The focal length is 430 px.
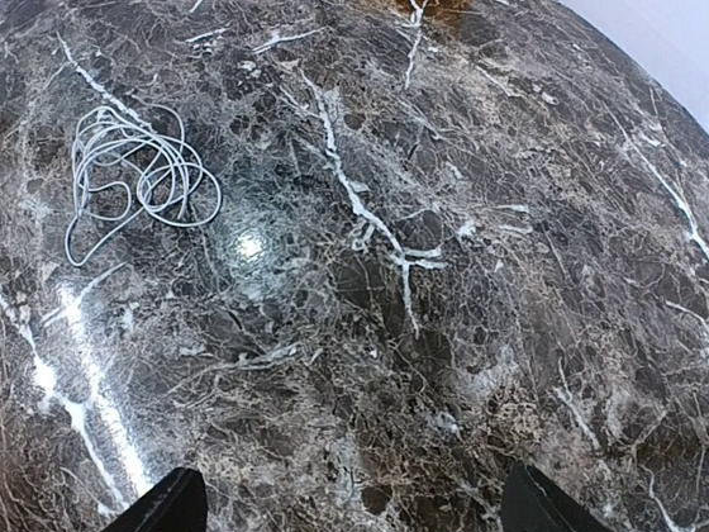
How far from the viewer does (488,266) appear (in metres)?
0.260

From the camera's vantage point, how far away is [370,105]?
31.3 cm

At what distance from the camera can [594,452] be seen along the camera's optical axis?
213mm

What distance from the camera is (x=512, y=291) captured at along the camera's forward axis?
25.4 cm

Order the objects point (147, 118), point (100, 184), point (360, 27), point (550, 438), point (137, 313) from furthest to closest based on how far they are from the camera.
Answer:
point (360, 27)
point (147, 118)
point (100, 184)
point (137, 313)
point (550, 438)

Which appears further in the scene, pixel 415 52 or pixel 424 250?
pixel 415 52

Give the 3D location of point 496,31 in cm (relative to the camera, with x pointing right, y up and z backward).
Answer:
(13.9, 23.0, -36.7)

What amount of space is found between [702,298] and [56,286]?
46.4cm

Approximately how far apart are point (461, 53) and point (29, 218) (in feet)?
1.249

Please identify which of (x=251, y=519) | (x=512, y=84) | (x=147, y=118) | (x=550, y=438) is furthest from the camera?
(x=512, y=84)

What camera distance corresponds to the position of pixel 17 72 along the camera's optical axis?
0.338 m

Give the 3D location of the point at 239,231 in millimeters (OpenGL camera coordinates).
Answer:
(-71, 22, -264)

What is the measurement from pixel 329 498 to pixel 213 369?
9.4 centimetres

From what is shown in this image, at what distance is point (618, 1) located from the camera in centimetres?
37.5

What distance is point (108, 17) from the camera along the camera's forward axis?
37.1 cm

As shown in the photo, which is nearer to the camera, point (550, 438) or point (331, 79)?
point (550, 438)

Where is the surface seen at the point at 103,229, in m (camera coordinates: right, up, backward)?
(-0.171, 0.025, -0.261)

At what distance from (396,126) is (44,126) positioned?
0.304 meters

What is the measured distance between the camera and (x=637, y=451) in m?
0.212

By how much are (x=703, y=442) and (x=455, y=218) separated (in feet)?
0.779

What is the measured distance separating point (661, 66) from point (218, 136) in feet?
1.560

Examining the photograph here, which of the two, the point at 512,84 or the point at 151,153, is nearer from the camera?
the point at 151,153

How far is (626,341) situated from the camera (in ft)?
0.794
